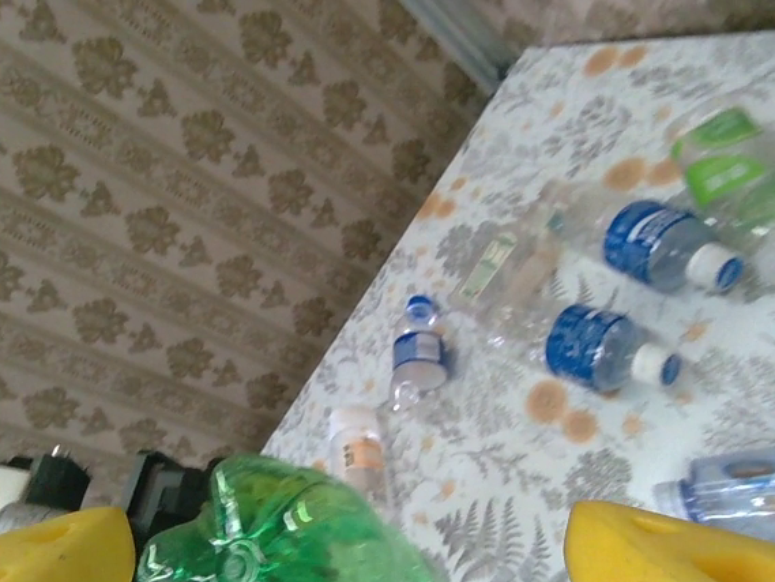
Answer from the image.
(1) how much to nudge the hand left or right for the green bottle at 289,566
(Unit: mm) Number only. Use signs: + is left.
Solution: 13
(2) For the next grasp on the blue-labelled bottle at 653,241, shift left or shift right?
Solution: right
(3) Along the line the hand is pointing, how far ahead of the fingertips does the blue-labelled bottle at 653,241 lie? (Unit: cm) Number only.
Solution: 32.0
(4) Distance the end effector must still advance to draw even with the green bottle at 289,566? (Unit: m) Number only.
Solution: 0.016
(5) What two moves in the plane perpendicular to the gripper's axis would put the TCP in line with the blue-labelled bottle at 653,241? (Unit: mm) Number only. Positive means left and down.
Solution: -238, 40
